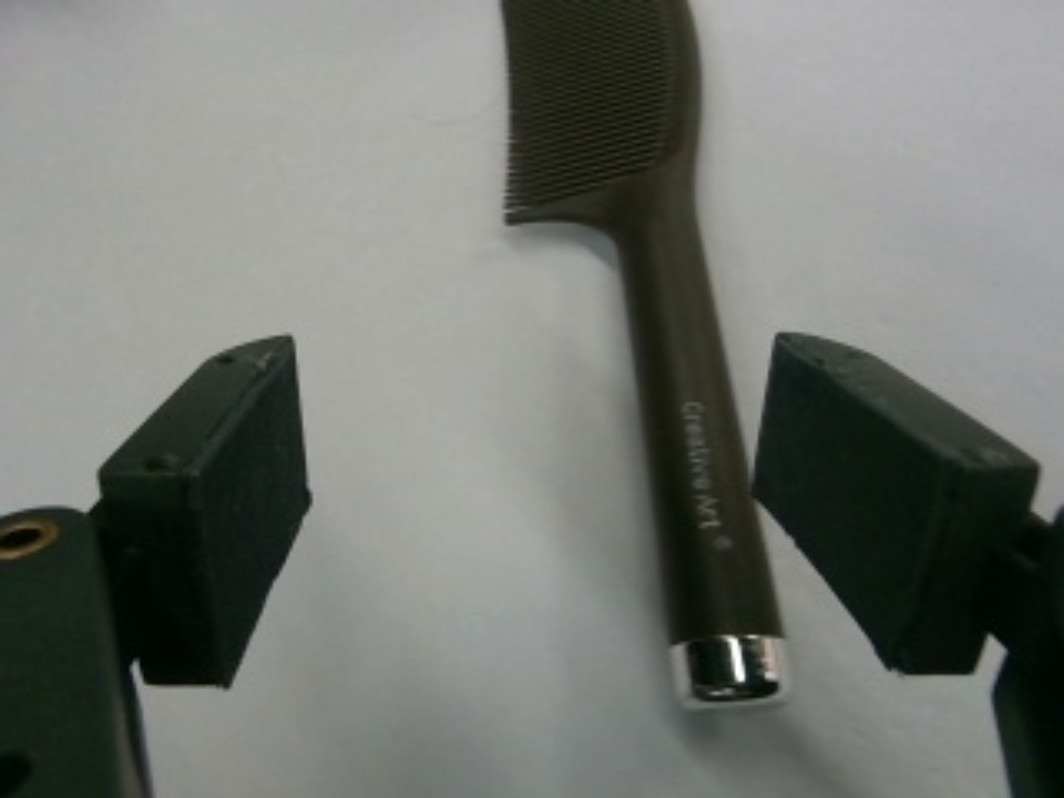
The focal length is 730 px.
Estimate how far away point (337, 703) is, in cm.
14.3
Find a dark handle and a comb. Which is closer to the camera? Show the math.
Dark handle: at (719, 590), depth ~ 12.0 cm
Comb: at (603, 58), depth ~ 19.5 cm
Depths: 12.0 < 19.5
Closer: dark handle
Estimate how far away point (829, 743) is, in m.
0.121
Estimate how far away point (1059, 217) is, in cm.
15.1
